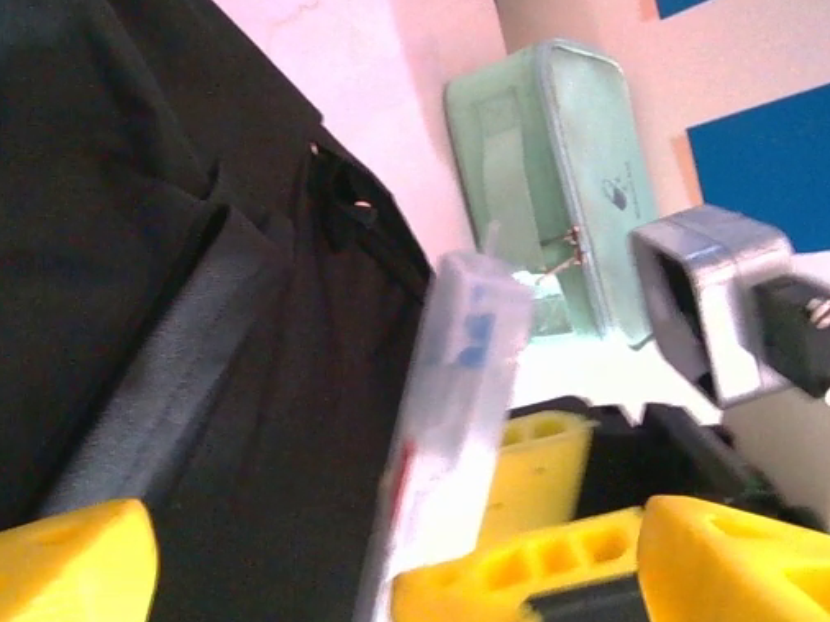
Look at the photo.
- Give the lateral move that would center the gripper on the pouch located at x=558, y=179. Tell me briefly.
- Approximately 122 mm right.
- For the case located at x=456, y=375, what's the left/right correction for the gripper? Answer in a sentence.
- That's 14 mm right.
- tell me up or down in the wrist image to point at the backpack located at x=38, y=194
Tell me briefly.
- Up, in the image.
- How far forward must the end effector still travel before its fingertips come level with the backpack located at x=38, y=194? Answer in a sentence.
- I'd say 114 mm.
